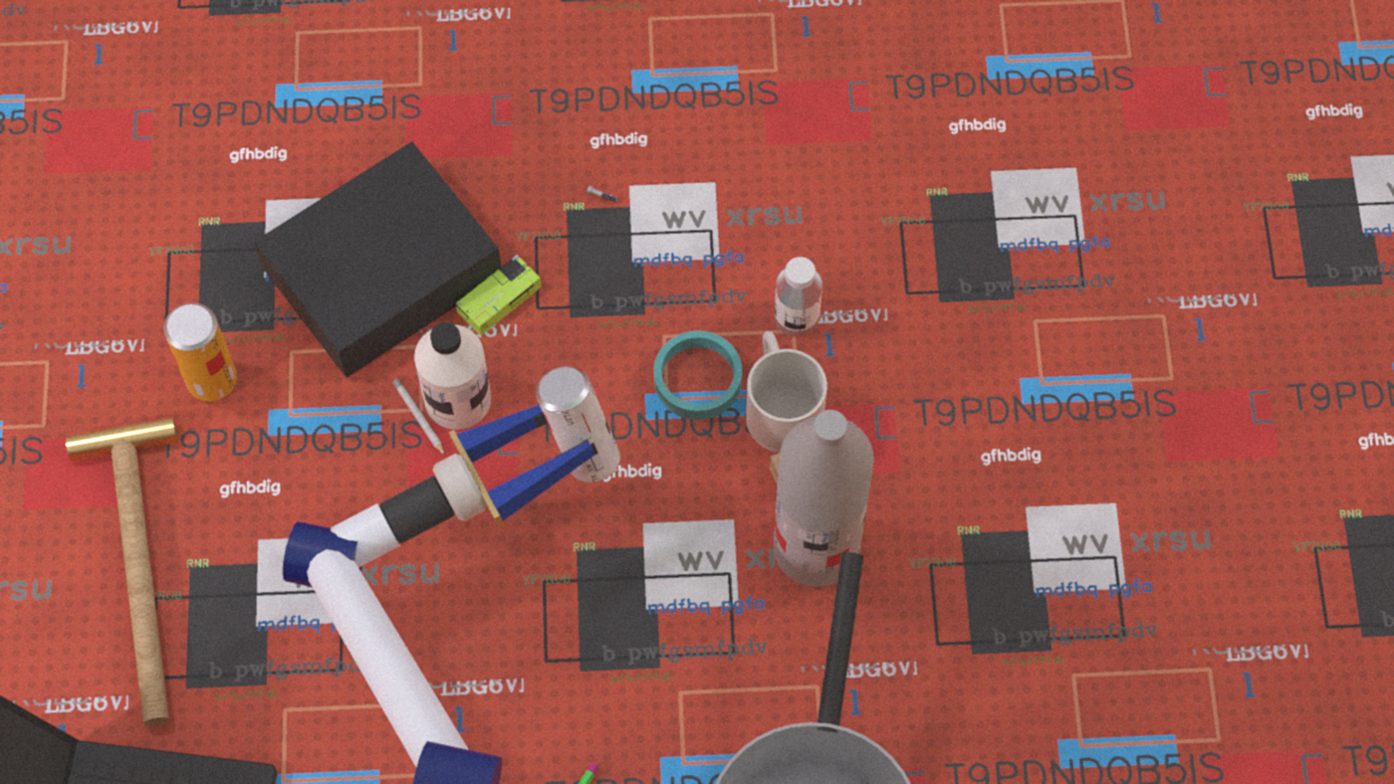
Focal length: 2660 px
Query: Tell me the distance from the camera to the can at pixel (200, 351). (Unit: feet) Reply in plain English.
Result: Roughly 8.7 ft from the viewpoint.
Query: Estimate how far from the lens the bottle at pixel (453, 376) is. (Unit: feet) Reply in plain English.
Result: I'd say 8.7 ft.
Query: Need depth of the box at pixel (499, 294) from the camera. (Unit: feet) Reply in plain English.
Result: The box at pixel (499, 294) sits about 9.2 ft away.
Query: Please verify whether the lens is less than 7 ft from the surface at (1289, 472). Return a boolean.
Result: False
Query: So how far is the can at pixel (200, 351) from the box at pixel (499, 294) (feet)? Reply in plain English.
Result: Roughly 1.1 ft.
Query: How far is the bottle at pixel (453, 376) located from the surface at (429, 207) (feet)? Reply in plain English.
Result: Estimated: 0.7 ft.
